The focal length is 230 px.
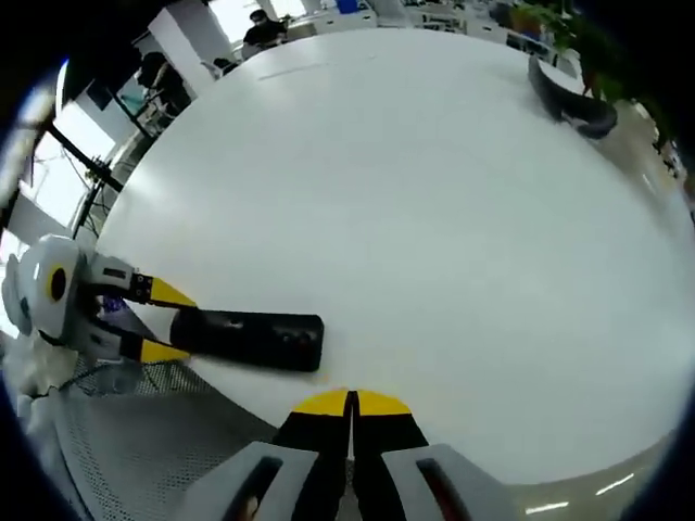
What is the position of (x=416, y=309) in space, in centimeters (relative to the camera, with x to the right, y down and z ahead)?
(4.1, 1.8, 13.8)

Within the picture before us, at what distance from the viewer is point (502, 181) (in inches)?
6.00

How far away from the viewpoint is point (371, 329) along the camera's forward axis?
0.140 metres

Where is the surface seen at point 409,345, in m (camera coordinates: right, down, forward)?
(0.036, 0.040, 0.132)

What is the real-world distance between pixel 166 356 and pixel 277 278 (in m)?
0.122

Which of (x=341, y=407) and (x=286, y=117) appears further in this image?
(x=286, y=117)

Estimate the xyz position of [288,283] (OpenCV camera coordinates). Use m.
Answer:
(-0.045, 0.002, 0.162)

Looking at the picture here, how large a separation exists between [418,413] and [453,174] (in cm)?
18.2

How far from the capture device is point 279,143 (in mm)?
224

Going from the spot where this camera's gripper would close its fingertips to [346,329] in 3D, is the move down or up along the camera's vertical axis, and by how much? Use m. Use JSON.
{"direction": "up", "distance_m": 0.024}

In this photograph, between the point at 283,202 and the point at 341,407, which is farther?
the point at 283,202

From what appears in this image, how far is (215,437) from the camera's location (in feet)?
0.418

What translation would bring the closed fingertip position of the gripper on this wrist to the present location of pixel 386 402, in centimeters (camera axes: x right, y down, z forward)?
(0.5, -0.2, -3.8)

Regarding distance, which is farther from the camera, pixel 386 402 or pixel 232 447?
pixel 232 447

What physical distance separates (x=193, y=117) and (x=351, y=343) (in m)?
0.696

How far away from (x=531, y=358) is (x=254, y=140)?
0.366 metres

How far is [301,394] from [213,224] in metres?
0.188

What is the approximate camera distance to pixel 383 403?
0.089 m

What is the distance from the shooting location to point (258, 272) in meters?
0.171

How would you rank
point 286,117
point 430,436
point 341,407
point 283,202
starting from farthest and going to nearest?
point 286,117, point 283,202, point 430,436, point 341,407

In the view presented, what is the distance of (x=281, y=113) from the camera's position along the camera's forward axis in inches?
10.04

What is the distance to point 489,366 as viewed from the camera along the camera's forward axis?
116 mm

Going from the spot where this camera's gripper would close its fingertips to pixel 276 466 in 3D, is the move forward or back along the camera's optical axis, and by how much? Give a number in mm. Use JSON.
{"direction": "back", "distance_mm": 77}

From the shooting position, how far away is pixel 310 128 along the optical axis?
0.223m

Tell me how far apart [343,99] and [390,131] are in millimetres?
113

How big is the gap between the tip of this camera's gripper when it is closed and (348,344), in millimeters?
23

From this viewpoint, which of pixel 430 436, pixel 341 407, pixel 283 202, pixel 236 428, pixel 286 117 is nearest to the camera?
pixel 341 407
